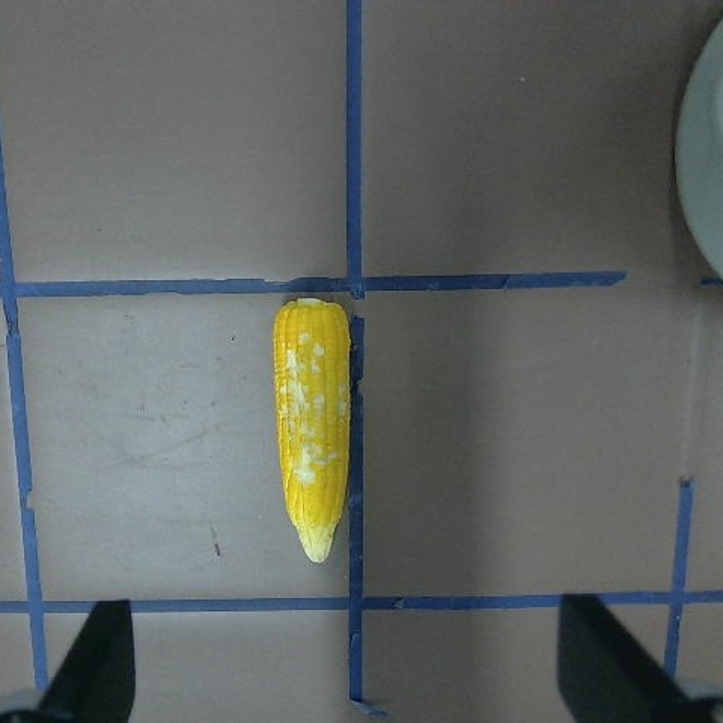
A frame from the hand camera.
**Question:** find the forward offset of the corn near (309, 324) from the fingertips along the gripper's axis
Report lengths in centimetres. Roughly is fine. Don't use digits.
**Answer:** twenty-eight centimetres

**Question:** Say whether I should move up or down, in my camera's view, to point at the corn.
**Answer:** up

